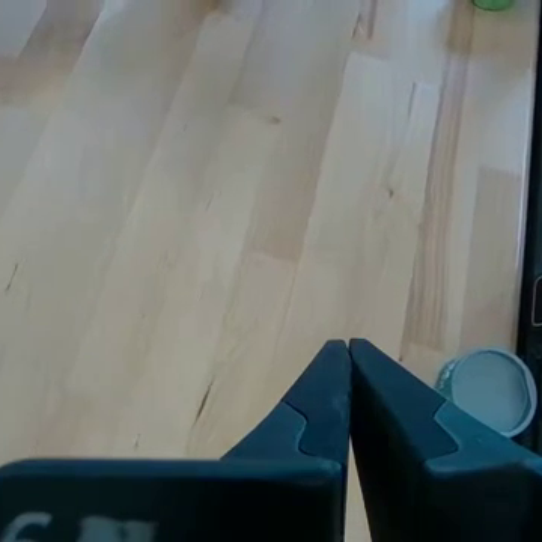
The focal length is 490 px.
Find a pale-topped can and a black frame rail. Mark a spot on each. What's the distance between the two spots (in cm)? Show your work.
Pale-topped can: pixel (491, 390), depth ≈ 35.4 cm
Black frame rail: pixel (536, 197), depth ≈ 44.4 cm
Difference across the image ≈ 17.3 cm
Depth difference = 44.4 − 35.4 = 9.0 cm
Straight-line distance = √(difference across the image² + depth difference²) = √(17.3² + 9.0²) = 19.5 cm
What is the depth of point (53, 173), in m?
0.396
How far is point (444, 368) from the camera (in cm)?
37.7
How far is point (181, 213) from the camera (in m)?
0.399
